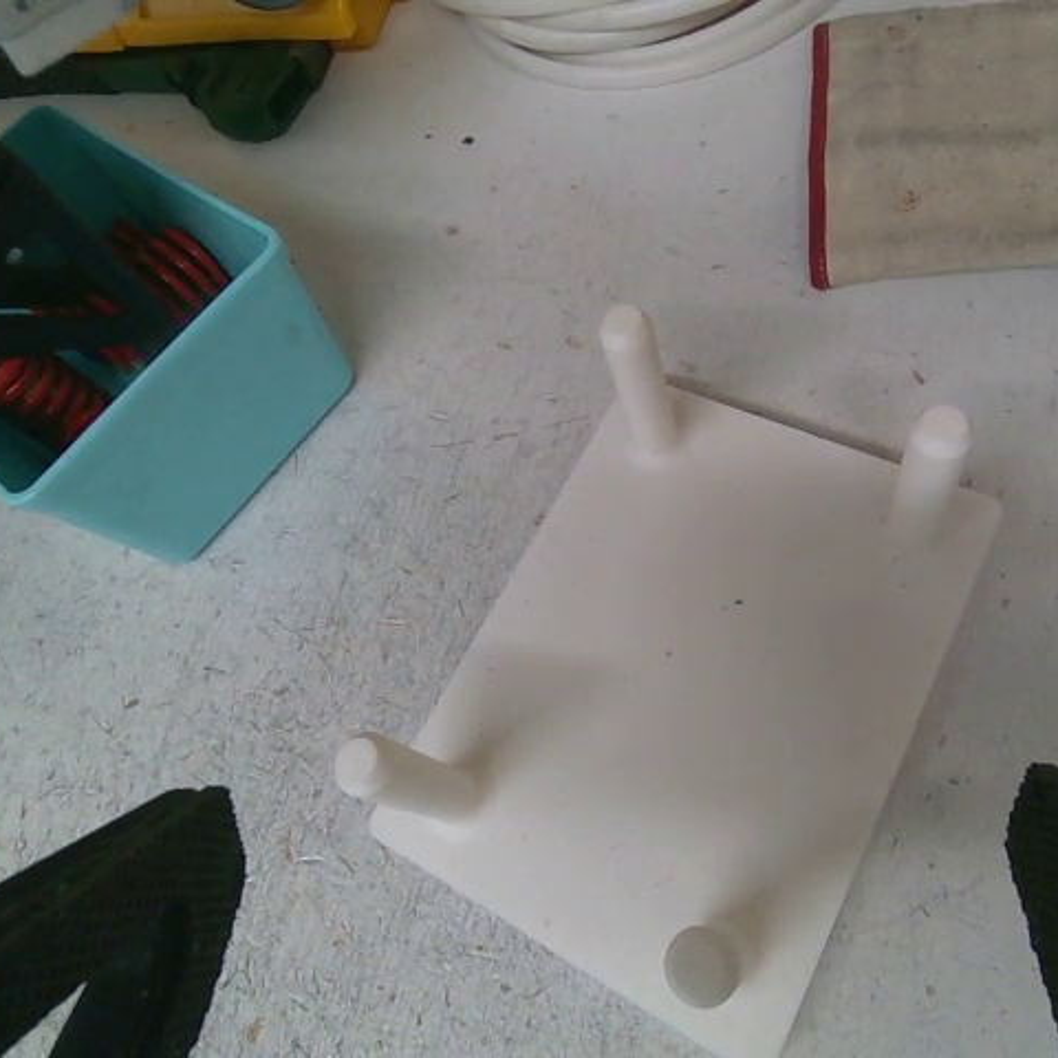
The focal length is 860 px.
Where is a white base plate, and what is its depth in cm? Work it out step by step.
Location: (682, 704)
Endpoints: (567, 957), (787, 428)
Apparent span = sqrt((787 - 567)^2 + (957 - 428)^2) = 573 px
Real span: about 15.8 cm
Depth = focal length * real span / apparent span = 860 * 15.8 / 573 = 23.7 cm
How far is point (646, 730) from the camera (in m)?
0.230
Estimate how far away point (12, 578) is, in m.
0.311
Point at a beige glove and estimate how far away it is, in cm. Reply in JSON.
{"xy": [1034, 133], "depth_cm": 28.3}
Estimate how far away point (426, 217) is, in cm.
34.7
